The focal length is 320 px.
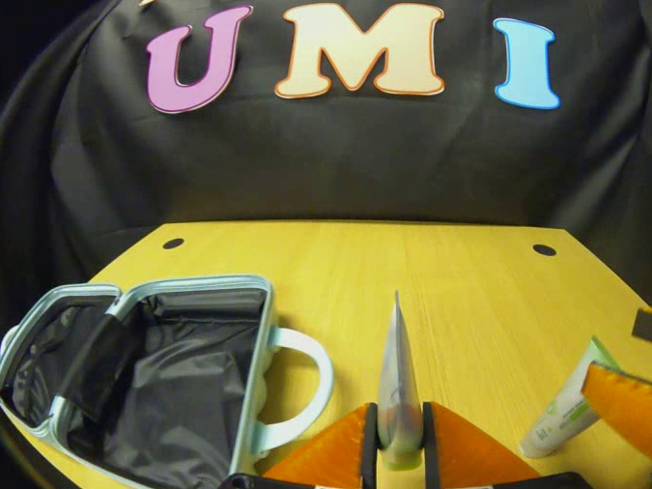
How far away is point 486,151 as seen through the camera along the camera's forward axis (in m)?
0.591

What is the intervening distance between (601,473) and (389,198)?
0.687 m

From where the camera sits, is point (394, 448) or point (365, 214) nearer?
point (394, 448)

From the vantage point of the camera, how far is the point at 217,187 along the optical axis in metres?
0.746

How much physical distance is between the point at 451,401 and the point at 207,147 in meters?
0.755

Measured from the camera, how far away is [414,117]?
1.923 ft

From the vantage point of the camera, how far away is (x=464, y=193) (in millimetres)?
651

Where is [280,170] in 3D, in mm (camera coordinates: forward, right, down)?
(696, -111, -193)

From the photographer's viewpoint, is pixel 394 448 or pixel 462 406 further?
pixel 462 406

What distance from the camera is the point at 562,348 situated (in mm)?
291

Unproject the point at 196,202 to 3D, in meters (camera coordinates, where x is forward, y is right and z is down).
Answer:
(0.778, -0.353, -0.132)

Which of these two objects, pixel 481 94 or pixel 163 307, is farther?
pixel 481 94

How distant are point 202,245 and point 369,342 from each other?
0.481m

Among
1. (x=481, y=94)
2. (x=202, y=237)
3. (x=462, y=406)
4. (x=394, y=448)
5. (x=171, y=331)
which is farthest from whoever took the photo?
(x=202, y=237)

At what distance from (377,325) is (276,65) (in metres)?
0.627

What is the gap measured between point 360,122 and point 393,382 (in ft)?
2.026

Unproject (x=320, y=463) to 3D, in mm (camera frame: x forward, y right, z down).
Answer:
(78, -7, 80)

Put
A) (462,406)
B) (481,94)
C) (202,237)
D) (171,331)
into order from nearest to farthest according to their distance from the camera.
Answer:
(462,406) < (171,331) < (481,94) < (202,237)

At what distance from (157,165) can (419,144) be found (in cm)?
67.4

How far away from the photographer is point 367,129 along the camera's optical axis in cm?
61.8

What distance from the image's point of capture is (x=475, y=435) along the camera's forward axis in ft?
0.277

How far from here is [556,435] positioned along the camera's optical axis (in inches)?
5.32

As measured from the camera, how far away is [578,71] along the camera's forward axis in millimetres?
442
